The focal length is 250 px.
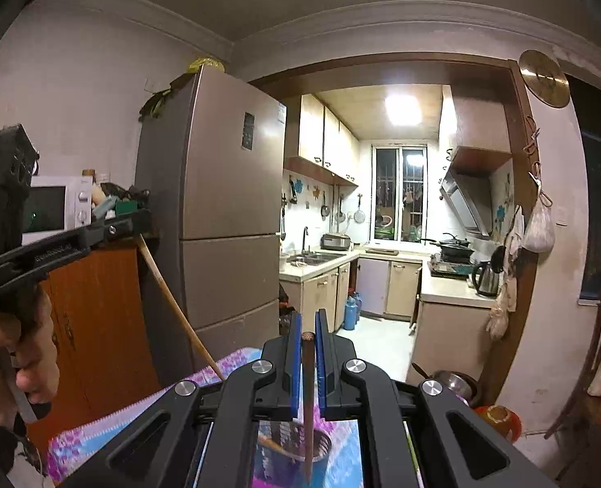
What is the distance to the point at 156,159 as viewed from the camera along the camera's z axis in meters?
0.945

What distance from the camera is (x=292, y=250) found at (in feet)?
8.514

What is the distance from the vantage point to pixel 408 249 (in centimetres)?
313.1

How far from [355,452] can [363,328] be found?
238.4 cm

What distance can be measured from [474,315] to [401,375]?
843 mm

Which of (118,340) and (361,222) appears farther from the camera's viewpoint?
(361,222)

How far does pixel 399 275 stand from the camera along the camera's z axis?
8.878 feet

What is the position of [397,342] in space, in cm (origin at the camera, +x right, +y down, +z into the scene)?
(97.3, 98.9, 224.9)

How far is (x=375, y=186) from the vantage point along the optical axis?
332.8 cm

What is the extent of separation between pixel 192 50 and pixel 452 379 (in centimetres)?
272.2

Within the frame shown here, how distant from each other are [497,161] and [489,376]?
1.353 metres

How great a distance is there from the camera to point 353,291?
115.16 inches

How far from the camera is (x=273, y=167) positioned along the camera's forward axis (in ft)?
3.870

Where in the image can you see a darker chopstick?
(308, 402)

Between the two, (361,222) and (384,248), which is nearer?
(384,248)

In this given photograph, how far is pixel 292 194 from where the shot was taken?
8.353ft

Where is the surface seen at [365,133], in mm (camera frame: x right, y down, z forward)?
(842, -1457, 2993)

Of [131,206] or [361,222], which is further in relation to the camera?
[361,222]
